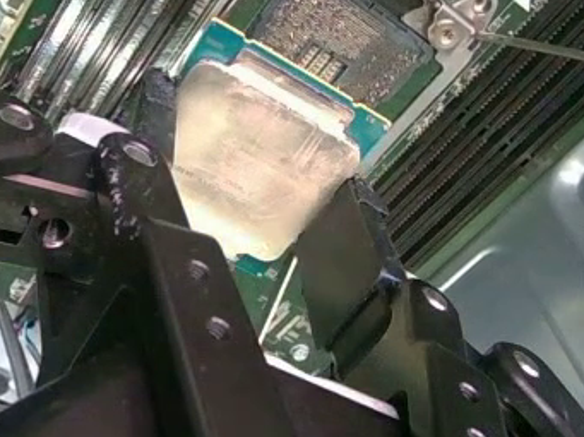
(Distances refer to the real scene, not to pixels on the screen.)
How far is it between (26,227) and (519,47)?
16.7 centimetres

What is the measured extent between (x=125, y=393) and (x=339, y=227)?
0.08 m

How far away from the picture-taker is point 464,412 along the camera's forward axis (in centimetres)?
9.3

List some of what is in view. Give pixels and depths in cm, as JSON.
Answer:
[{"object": "small square silver-grey cpu", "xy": [261, 163], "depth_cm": 14.8}]

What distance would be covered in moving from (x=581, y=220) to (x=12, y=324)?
198mm

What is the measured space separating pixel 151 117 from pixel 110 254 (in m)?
0.04

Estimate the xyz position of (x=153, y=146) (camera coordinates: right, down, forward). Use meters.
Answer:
(-0.024, -0.013, 0.118)

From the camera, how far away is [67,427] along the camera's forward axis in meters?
0.06

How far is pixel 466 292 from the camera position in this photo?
0.835ft

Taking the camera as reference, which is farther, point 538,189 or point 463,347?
point 538,189

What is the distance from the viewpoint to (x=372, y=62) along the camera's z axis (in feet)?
0.70

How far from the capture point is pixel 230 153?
0.15 meters

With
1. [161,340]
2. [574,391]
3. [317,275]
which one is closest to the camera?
[161,340]

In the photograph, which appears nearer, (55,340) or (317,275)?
(55,340)

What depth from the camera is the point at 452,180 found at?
24.4 centimetres

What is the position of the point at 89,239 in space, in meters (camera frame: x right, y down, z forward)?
(-0.032, 0.003, 0.105)

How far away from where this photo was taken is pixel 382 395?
0.10 m

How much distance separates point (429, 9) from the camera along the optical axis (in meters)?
0.21
